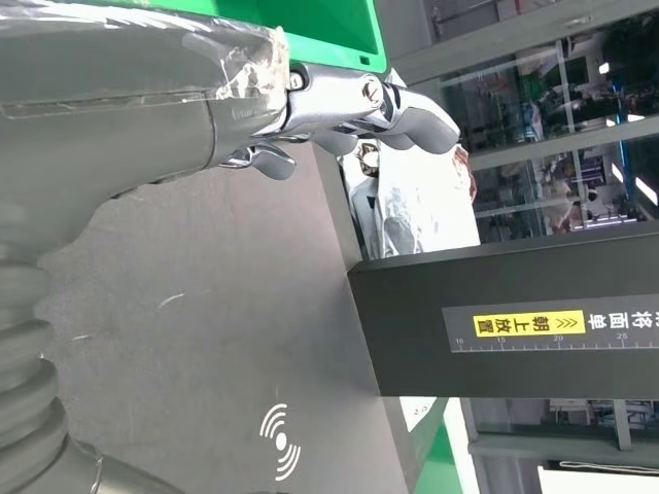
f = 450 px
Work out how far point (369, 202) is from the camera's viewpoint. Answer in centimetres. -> approx. 54 centimetres
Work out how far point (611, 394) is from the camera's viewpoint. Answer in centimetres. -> approx. 38 centimetres
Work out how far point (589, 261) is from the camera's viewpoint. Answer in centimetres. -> approx. 36 centimetres
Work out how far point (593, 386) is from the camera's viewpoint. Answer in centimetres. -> approx. 38 centimetres
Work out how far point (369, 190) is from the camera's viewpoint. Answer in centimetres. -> approx. 54 centimetres
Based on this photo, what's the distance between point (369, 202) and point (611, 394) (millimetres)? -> approx. 313 millimetres
